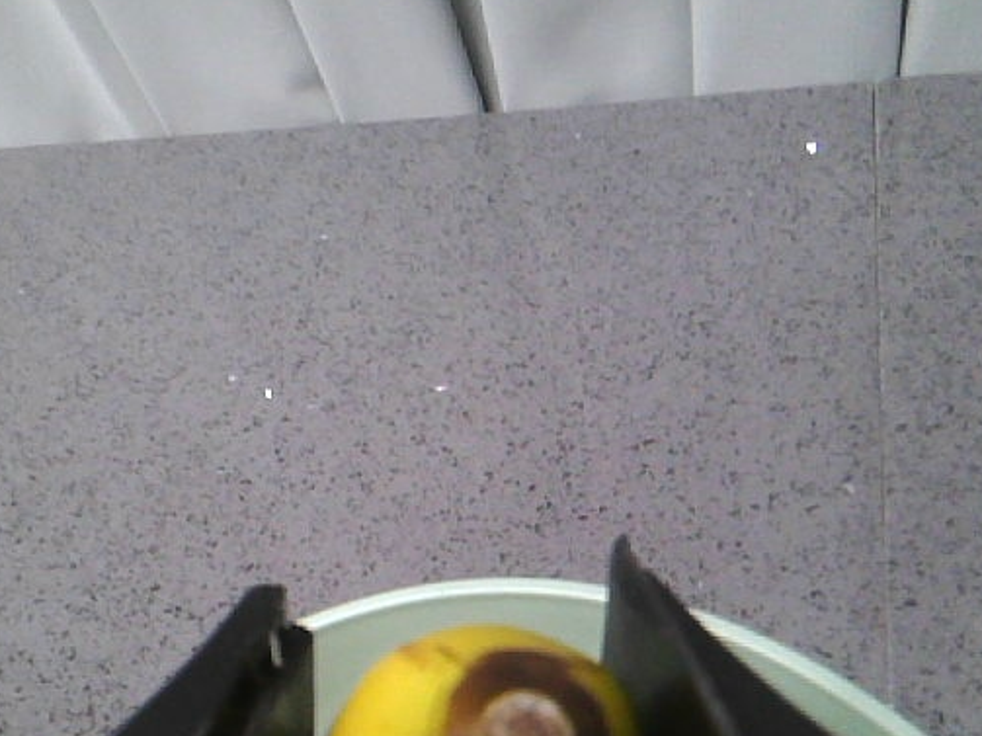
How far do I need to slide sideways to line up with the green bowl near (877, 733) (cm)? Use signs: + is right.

6.8

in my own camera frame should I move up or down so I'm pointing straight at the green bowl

down

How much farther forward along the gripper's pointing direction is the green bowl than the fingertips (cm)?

3.0

